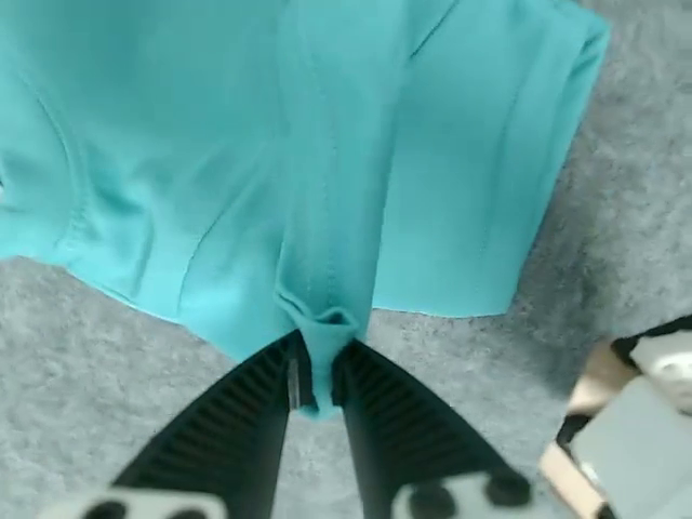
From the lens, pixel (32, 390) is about 8.8 inches away.
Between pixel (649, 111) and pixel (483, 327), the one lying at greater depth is pixel (483, 327).
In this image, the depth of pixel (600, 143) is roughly 7.2 inches.
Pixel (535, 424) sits 10.4 inches from the camera.
